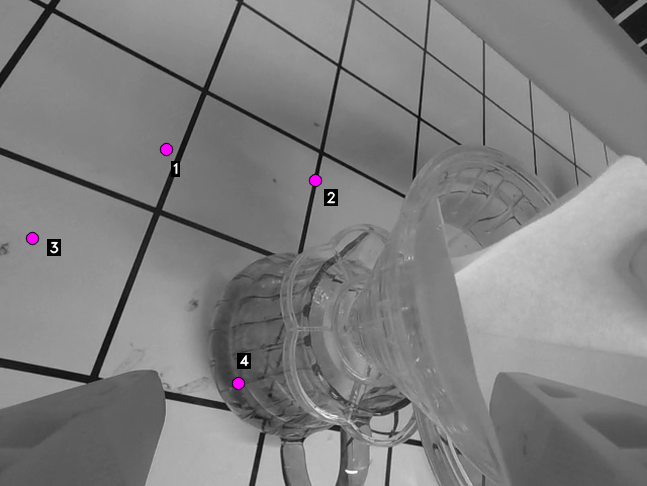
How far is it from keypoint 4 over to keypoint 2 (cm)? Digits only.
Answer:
17
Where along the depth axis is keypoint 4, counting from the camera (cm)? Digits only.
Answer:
21
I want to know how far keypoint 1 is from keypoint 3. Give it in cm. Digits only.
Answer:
9
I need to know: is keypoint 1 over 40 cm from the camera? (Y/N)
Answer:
N.
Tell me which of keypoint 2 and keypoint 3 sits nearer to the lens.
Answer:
keypoint 3
